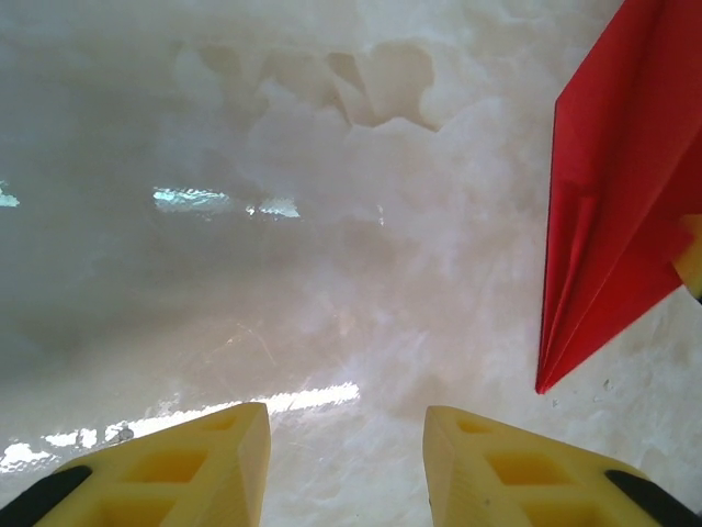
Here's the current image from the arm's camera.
Which is farther away in this picture, the point at 485,316 or the point at 337,437? Answer: The point at 485,316
Checking: how far is the point at 506,203 from my camera right now (cm)? Answer: Approximately 17.3 cm
Please verify whether the lens is less than 5 cm from the point at 187,160. Answer: No
